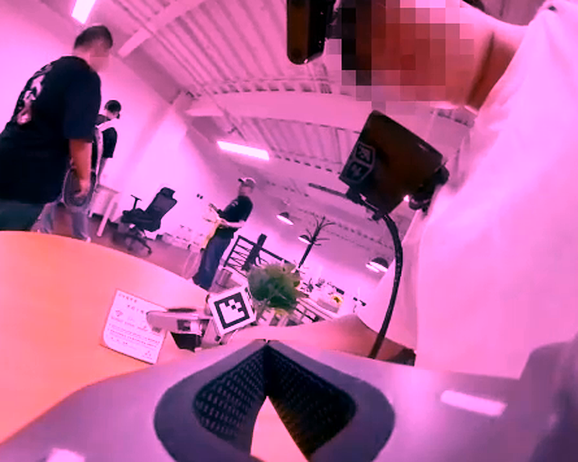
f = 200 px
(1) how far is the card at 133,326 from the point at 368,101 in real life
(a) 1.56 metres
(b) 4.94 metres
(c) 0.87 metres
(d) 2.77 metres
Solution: d
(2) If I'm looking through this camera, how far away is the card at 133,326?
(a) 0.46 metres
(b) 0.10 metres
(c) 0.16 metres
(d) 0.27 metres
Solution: d
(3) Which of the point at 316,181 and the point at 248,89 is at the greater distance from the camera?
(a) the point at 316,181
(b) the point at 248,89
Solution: a
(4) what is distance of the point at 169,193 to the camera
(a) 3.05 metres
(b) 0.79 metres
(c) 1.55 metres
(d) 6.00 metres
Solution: a
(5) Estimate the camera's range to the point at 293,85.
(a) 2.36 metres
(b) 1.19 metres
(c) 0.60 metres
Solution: a
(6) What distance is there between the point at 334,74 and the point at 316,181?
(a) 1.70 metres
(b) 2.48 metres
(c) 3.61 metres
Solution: b
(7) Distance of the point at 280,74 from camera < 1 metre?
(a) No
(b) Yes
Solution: a
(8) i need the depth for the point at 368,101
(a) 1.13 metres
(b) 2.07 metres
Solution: b
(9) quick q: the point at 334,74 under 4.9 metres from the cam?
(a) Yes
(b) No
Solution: a
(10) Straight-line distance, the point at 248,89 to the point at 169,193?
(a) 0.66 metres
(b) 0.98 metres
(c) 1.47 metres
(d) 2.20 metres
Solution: d
